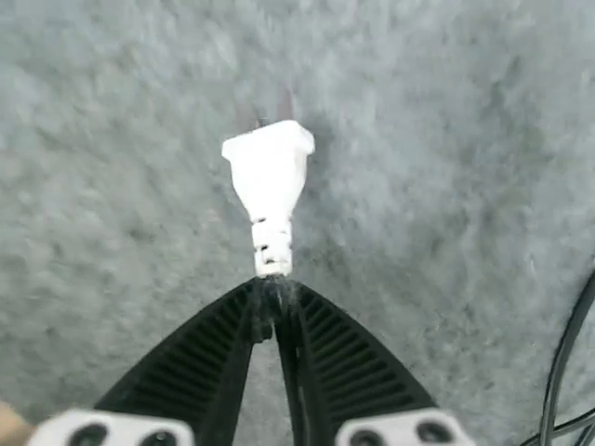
Estimate the distance from the camera to the point at (425,393). A rough figure will do.
9 centimetres

Estimate the distance from the camera to the point at (406,320). A rough figure will do.
17 centimetres

Estimate the distance from the camera to the point at (85,77). A rough figure will do.
12 centimetres

